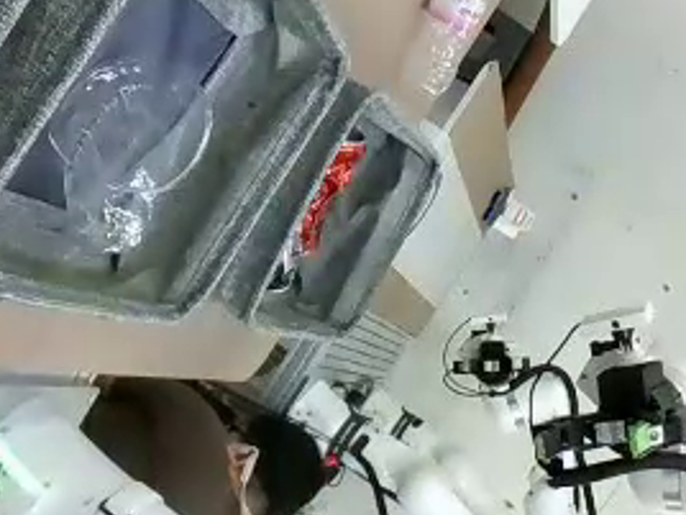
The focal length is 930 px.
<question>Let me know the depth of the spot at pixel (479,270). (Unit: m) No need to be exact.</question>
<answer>3.7</answer>
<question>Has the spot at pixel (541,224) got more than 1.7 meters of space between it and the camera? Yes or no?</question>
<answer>Yes</answer>
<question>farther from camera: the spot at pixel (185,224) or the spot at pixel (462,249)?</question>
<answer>spot at pixel (462,249)</answer>
